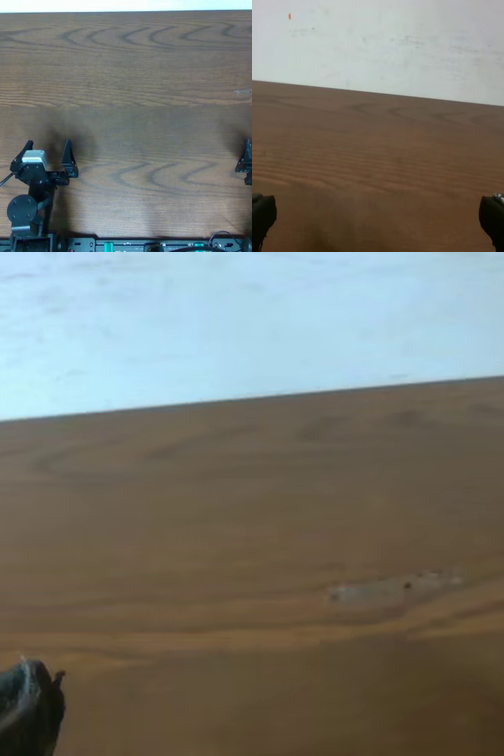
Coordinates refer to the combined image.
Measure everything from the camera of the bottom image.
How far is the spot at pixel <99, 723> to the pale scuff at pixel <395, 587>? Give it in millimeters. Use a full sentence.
The segment joining the spot at pixel <99, 723> and the pale scuff at pixel <395, 587> has a length of 179 mm.
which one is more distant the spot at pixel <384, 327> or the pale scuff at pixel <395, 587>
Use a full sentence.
Comparing the spot at pixel <384, 327> with the pale scuff at pixel <395, 587>, the object at greater depth is the spot at pixel <384, 327>.
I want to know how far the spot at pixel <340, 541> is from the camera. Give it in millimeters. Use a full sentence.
The distance between the camera and the spot at pixel <340, 541> comes out to 401 mm.
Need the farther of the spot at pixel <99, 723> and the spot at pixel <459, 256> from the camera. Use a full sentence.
Of the pair the spot at pixel <99, 723> and the spot at pixel <459, 256>, the one farther out is the spot at pixel <459, 256>.
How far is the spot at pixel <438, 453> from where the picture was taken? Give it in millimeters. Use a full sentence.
Along the camera's viewing axis, the spot at pixel <438, 453> is 479 mm out.
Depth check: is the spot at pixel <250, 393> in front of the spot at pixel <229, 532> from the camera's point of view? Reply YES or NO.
NO.
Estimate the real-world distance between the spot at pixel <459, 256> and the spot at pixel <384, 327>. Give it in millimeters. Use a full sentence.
distance from the spot at pixel <459, 256> to the spot at pixel <384, 327> is roughly 95 mm
